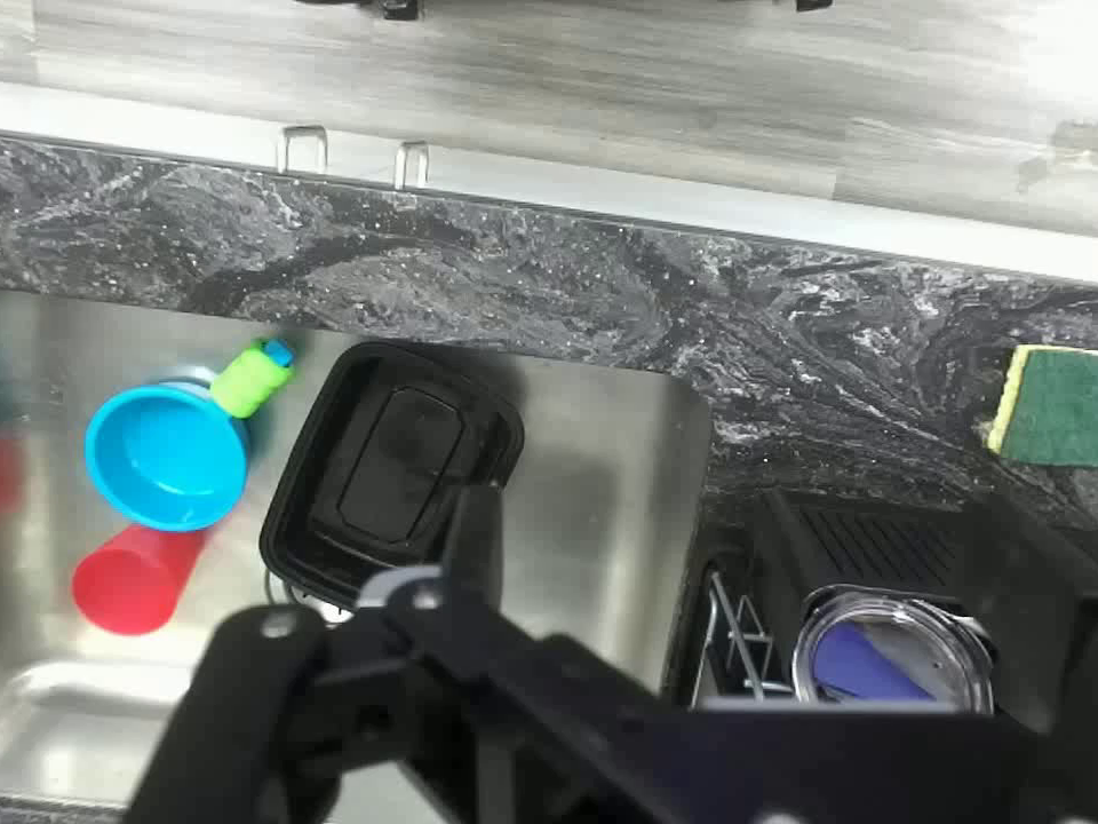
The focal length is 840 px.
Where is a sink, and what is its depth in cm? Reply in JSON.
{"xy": [596, 514], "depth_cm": 70.1}
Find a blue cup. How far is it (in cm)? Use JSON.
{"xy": [169, 459], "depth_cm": 66.6}
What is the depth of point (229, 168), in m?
0.468
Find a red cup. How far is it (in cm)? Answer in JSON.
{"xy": [124, 589], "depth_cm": 63.4}
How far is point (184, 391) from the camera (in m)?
0.610
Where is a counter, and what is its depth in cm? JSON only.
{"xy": [581, 282], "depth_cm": 49.0}
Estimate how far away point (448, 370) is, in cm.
63.5
